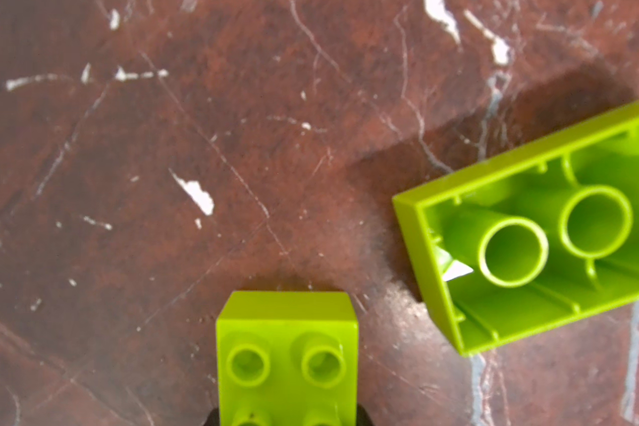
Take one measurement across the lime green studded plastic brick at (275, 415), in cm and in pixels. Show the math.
True span ~ 3.1 cm
Opposite edges: (220, 415), (355, 415)
Span in pixels = 355 - 220 = 135 px
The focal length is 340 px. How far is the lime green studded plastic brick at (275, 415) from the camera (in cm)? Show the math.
Distance = focal length * true span / span in pixels = 340 * 3.1 / 135 = 7.8 cm
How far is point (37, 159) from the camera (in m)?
0.09
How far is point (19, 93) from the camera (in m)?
0.09
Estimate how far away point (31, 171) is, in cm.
9.2
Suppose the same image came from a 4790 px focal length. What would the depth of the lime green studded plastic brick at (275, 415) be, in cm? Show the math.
Distance = focal length * true span / span in pixels = 4790 * 3.1 / 135 = 110.0 cm
